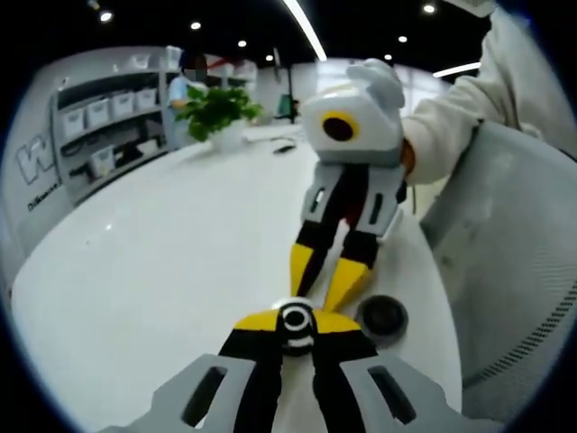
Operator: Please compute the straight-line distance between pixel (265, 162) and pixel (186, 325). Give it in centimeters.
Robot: 47.1cm
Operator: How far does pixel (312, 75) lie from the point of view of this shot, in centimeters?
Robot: 377.4cm
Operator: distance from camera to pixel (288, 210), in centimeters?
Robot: 28.4cm
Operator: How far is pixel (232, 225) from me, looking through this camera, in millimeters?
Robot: 258mm
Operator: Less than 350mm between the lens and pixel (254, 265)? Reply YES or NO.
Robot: YES
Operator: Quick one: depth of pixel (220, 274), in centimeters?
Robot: 18.2cm
